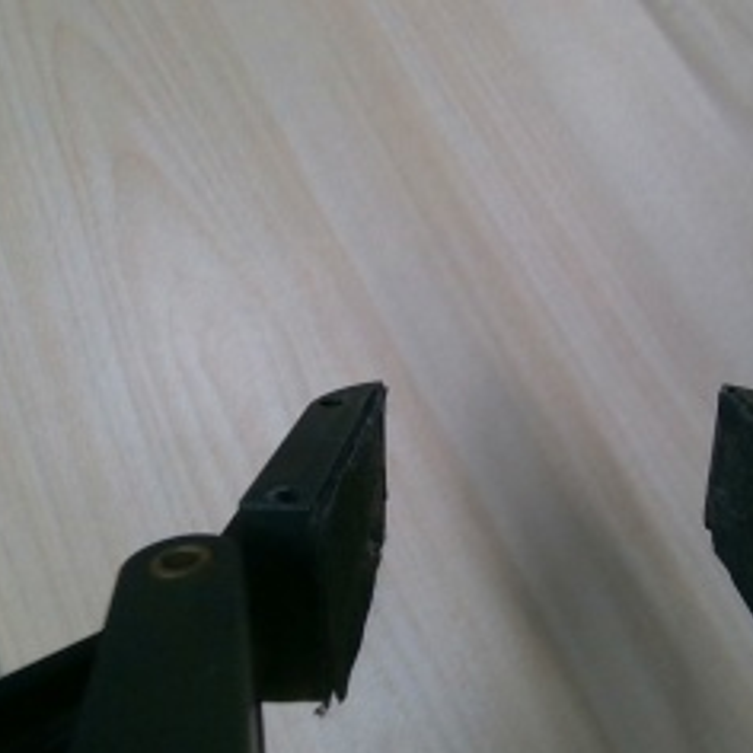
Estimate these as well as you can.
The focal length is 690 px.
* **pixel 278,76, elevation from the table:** 0.00 meters
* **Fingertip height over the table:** 0.03 meters
